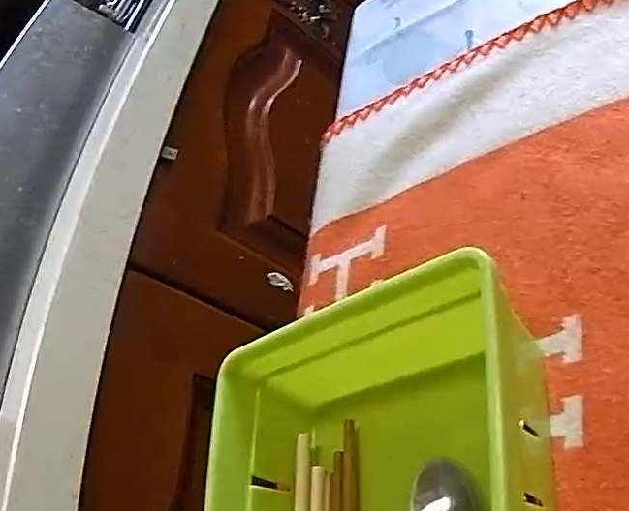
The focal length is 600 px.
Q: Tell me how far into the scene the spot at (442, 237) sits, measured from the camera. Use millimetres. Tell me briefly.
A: The depth at the spot at (442, 237) is 239 mm.
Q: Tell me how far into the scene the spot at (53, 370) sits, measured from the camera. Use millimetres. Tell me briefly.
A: The depth at the spot at (53, 370) is 270 mm.
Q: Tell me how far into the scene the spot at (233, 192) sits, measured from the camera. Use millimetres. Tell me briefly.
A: The depth at the spot at (233, 192) is 450 mm.
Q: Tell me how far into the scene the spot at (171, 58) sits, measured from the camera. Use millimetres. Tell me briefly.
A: The depth at the spot at (171, 58) is 421 mm.
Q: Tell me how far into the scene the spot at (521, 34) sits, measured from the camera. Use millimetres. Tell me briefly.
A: The depth at the spot at (521, 34) is 264 mm.
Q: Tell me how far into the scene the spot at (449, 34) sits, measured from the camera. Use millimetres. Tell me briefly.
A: The depth at the spot at (449, 34) is 315 mm.
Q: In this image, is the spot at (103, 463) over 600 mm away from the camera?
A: no
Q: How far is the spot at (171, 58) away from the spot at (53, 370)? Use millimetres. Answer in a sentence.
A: The vector from the spot at (171, 58) to the spot at (53, 370) has a length of 254 mm.
